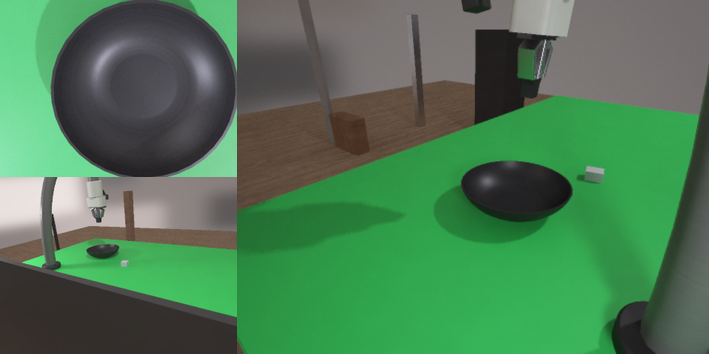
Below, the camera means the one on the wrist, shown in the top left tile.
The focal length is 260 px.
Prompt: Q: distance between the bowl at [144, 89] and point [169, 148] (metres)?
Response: 0.071 m

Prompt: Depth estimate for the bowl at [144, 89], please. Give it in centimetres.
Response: 29.6 cm

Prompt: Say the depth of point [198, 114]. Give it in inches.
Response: 11.3 in

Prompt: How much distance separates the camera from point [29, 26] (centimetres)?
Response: 29.3 cm

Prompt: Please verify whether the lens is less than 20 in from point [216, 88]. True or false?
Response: true

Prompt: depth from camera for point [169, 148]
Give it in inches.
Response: 11.6 in

